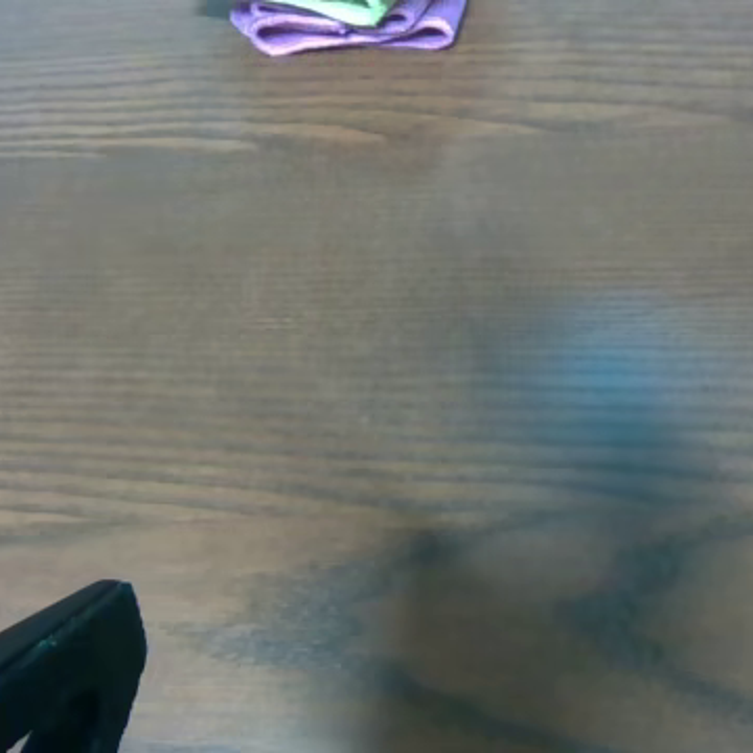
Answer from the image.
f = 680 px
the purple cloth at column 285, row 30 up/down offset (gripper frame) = Up by 3.1 inches.
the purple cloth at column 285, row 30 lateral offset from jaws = Left by 3.2 inches.
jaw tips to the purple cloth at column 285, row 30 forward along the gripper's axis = 12.3 inches.
